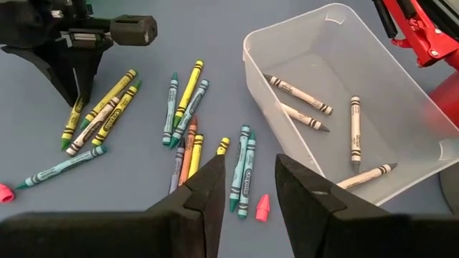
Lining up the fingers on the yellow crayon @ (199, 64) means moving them 4.7 centimeters to the left and 2.8 centimeters up.
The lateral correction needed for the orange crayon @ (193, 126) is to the left.
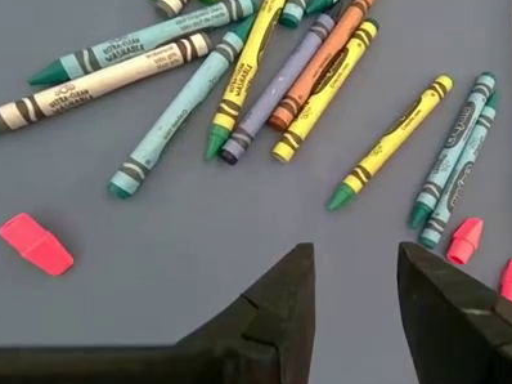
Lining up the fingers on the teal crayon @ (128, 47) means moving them 8.4 centimeters to the left and 5.2 centimeters up.
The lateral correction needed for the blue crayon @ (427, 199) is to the right.
